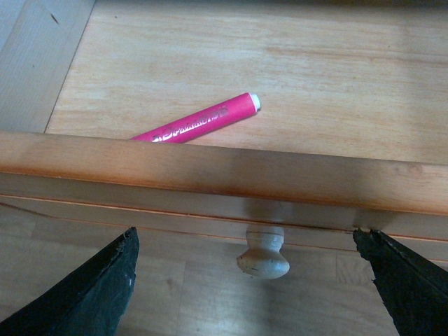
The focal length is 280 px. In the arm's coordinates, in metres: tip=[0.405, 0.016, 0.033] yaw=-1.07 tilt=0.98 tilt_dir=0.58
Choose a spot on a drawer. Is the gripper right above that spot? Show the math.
Drawer: pixel (210, 171)
Going straight down, the gripper lands at: (246, 233)
Offset right in the image ≈ -0.009 m
Offset up in the image ≈ 0.010 m
Image right, in the arm's axes = (cos(yaw), sin(yaw)) = (cos(-1.07), sin(-1.07)) = (0.480, -0.877)
Image up, in the arm's axes = (-sin(yaw), cos(yaw)) = (0.877, 0.480)
Move = offset right × image right + offset up × image up = -0.009 × (0.480, -0.877) + 0.010 × (0.877, 0.480) = (0.004, 0.013) m
Target = tip + move = (0.405, 0.016) + (0.004, 0.013) = (0.409, 0.029) m
Distance to move = √(0.004² + 0.013²) = 0.014 m
Lined up (within 0.02 m)? 0.014 < 0.02, so yes
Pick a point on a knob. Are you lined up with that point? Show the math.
Knob: pixel (262, 256)
Going straight down, the gripper lands at: (246, 233)
Offset right in the image ≈ 0.006 m
Offset up in the image ≈ -0.004 m
Image right, in the arm's axes = (cos(yaw), sin(yaw)) = (cos(-1.07), sin(-1.07)) = (0.480, -0.877)
Image up, in the arm's axes = (-sin(yaw), cos(yaw)) = (0.877, 0.480)
Move = offset right × image right + offset up × image up = 0.006 × (0.480, -0.877) + (-0.004) × (0.877, 0.480) = (-0.001, -0.007) m
Target = tip + move = (0.405, 0.016) + (-0.001, -0.007) = (0.404, 0.009) m
Distance to move = √((-0.001)² + (-0.007)²) = 0.007 m
Lined up (within 0.02 m)? 0.007 < 0.02, so yes
